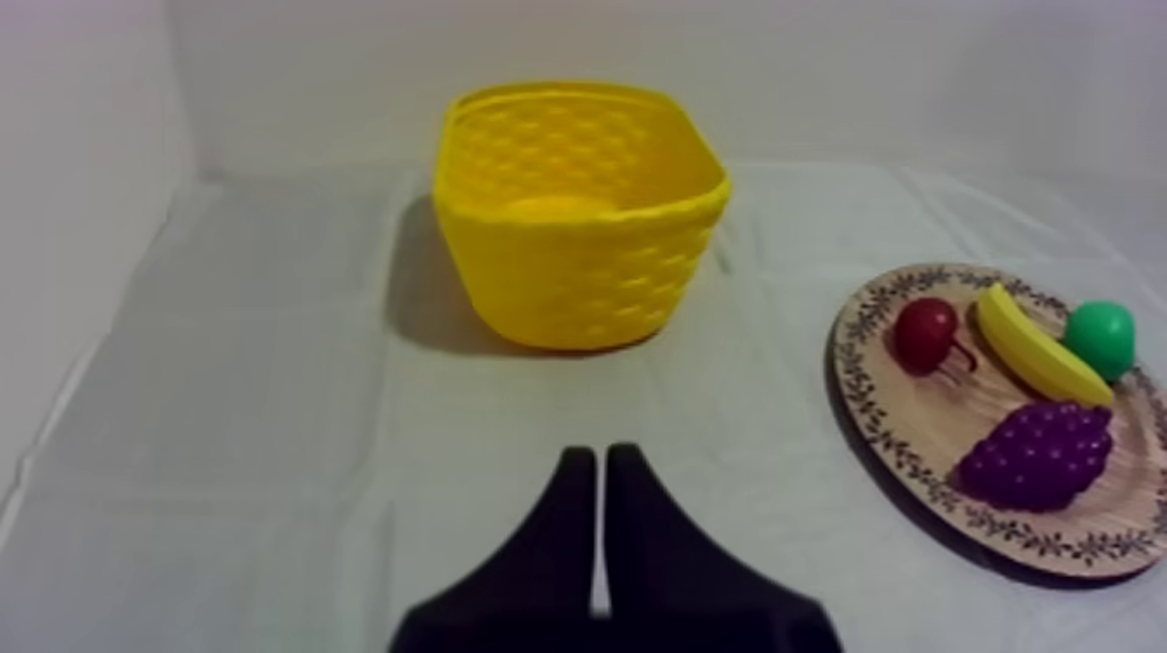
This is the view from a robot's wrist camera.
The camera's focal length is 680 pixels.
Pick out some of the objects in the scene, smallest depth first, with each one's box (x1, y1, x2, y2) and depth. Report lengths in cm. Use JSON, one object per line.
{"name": "purple grape bunch", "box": [957, 401, 1113, 512], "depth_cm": 33.0}
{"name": "yellow basket", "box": [434, 82, 731, 349], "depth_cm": 37.8}
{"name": "round patterned plate", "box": [832, 264, 1167, 578], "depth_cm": 40.3}
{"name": "green toy fruit", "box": [1063, 300, 1136, 382], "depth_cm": 41.3}
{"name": "yellow banana", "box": [978, 283, 1113, 406], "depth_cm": 41.6}
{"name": "red cherry", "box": [893, 297, 976, 375], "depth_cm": 43.3}

